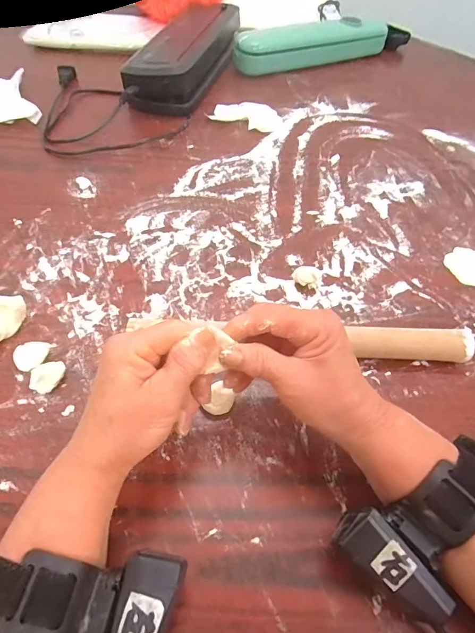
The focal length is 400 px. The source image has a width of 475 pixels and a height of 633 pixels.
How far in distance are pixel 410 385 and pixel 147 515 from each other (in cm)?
23.7

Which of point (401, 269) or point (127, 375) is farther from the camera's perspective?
point (401, 269)

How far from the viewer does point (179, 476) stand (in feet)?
0.971

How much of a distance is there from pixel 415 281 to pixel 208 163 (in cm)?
30.0

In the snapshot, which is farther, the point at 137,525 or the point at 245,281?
the point at 245,281

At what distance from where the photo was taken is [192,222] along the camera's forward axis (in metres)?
0.461

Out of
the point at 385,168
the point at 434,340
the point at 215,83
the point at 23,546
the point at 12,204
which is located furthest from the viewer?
the point at 215,83

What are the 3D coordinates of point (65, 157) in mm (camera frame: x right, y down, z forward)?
(-228, -210, 535)

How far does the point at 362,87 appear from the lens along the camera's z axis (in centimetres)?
72.2

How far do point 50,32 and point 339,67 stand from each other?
0.542 m

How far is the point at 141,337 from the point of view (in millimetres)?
243

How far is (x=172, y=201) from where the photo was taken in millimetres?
485

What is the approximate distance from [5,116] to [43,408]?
18.48 inches

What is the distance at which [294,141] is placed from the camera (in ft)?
1.909

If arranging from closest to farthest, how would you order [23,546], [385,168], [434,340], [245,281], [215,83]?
[23,546], [434,340], [245,281], [385,168], [215,83]

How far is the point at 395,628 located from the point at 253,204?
0.413 meters

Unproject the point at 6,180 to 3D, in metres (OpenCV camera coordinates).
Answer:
(-0.285, -0.168, 0.498)

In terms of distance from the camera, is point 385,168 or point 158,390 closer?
point 158,390

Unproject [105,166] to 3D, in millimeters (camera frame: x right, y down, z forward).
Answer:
(-169, -192, 519)

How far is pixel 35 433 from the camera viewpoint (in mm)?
308

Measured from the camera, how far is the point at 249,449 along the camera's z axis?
0.309m

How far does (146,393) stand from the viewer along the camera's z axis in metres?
0.236

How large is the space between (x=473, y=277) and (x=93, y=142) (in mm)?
514
